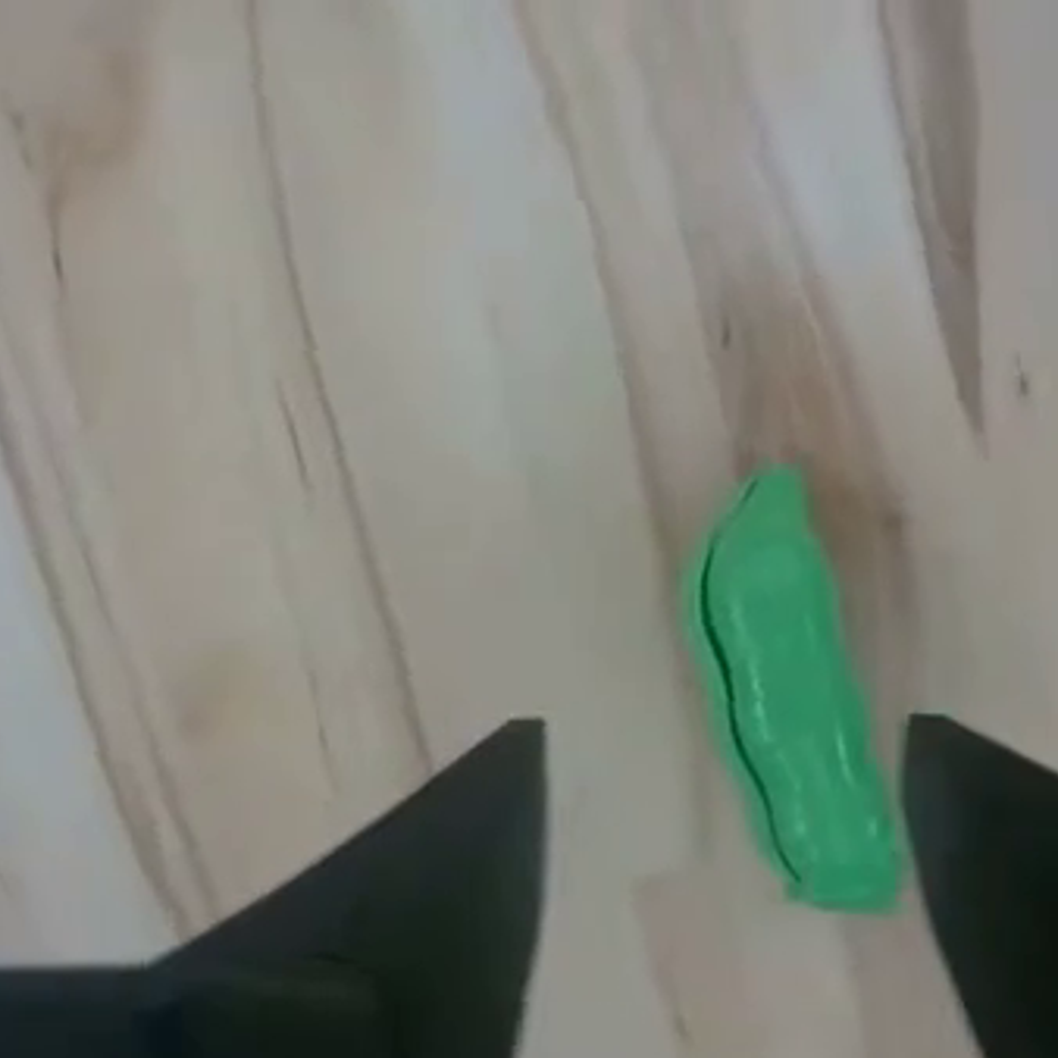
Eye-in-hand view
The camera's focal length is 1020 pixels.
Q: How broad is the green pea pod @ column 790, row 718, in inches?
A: 1.1in
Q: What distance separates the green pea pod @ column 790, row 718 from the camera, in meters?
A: 0.199m
